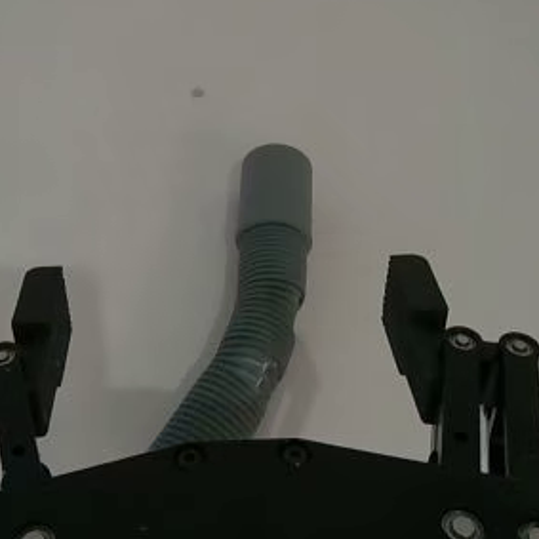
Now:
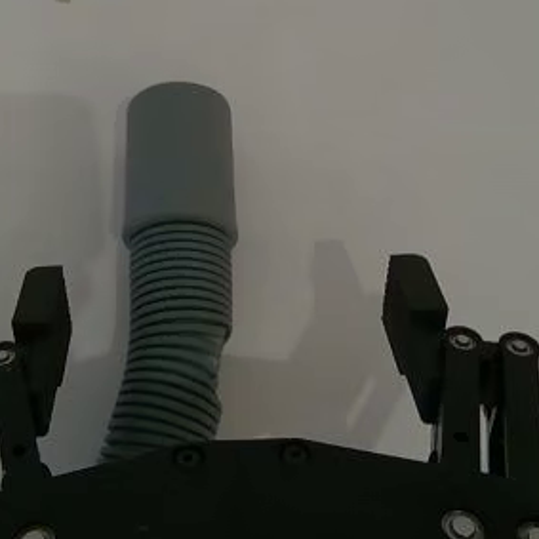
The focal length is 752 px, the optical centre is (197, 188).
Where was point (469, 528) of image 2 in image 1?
on the gripper
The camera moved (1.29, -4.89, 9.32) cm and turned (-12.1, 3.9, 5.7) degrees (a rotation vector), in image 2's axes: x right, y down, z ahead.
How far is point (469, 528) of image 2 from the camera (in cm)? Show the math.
In image 1: it moves with the camera, so can't triangulate
Estimated depth ≈ 10.4 cm
